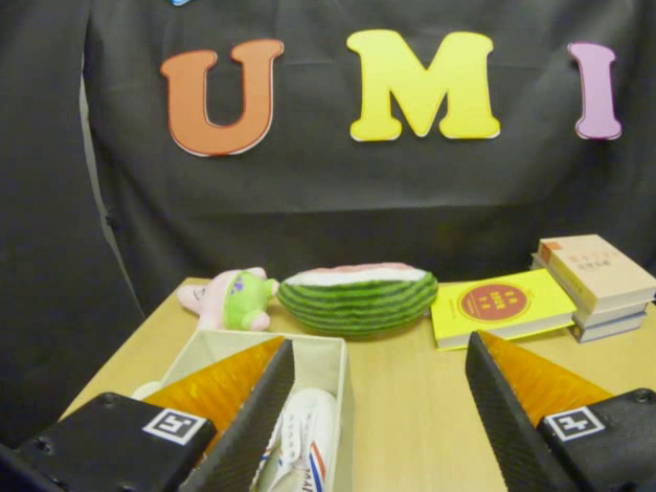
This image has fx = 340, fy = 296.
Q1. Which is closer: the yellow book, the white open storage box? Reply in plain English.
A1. Of the yellow book and the white open storage box, nearest the camera position is the white open storage box.

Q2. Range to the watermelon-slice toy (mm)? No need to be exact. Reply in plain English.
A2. The watermelon-slice toy sits 523 millimetres from the camera.

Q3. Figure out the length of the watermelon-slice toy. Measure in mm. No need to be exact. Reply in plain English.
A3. At full length, the watermelon-slice toy measures close to 276 millimetres.

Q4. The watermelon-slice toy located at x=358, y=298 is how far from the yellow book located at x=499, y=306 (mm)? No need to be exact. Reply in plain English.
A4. The distance separating the yellow book and the watermelon-slice toy is roughly 269 millimetres.

